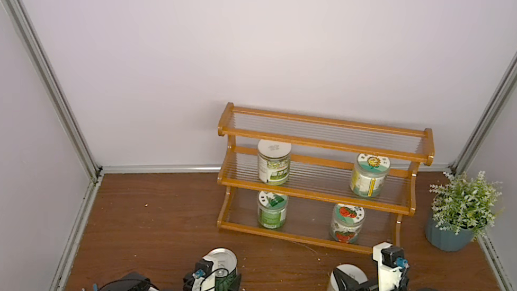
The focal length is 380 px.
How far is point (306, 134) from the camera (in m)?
0.908
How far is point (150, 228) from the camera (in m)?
1.099
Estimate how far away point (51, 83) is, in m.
0.996
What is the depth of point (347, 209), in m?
0.997
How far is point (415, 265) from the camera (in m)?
1.014
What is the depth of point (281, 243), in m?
1.053
